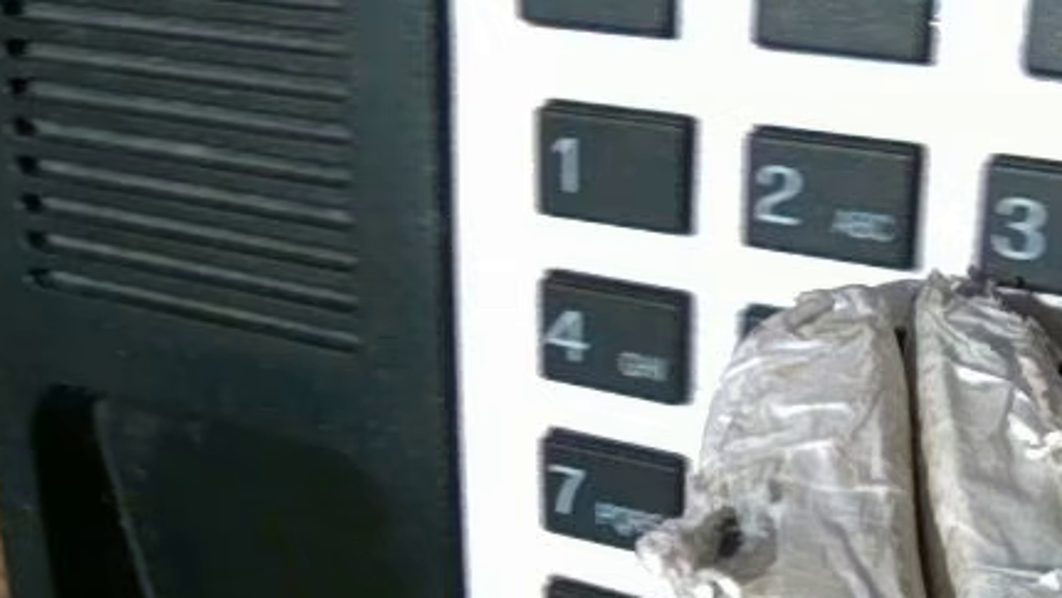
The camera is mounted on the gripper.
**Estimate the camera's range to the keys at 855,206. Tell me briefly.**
The range from the camera to the keys at 855,206 is 0.126 m.

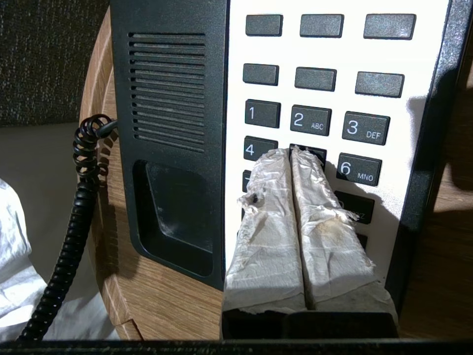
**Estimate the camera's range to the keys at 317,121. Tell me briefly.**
The range from the camera to the keys at 317,121 is 0.116 m.

